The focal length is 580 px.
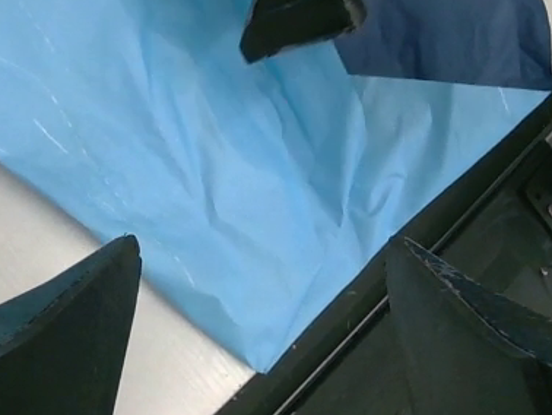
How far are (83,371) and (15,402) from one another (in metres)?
0.028

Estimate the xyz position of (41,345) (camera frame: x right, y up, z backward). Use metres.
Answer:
(-0.036, -0.021, -0.088)

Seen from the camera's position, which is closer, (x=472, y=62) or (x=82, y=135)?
(x=82, y=135)

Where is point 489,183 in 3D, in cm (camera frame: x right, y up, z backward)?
(18.6, 2.1, -50.1)

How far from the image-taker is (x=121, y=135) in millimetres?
353

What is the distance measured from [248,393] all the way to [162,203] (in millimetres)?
144

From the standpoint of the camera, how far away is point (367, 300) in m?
0.439

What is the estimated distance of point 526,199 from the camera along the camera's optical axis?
0.501 meters

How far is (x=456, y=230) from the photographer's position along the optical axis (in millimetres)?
480

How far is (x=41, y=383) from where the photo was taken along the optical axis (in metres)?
0.088

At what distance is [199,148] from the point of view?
376 mm

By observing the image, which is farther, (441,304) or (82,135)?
(82,135)

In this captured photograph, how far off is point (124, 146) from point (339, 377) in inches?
8.79

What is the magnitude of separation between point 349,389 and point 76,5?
1.045 ft

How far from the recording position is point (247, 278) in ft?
1.268

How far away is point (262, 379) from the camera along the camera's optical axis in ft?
1.320

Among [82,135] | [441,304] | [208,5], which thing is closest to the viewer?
[441,304]

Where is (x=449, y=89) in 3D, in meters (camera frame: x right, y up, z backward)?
(0.126, 0.086, -0.415)

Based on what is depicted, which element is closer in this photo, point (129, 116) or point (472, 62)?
point (129, 116)

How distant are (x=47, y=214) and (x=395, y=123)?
25.0cm

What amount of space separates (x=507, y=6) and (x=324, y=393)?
33.1cm

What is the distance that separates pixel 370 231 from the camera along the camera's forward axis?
0.433 m

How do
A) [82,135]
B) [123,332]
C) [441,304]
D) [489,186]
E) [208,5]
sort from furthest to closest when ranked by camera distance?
[489,186] > [208,5] > [82,135] > [123,332] > [441,304]
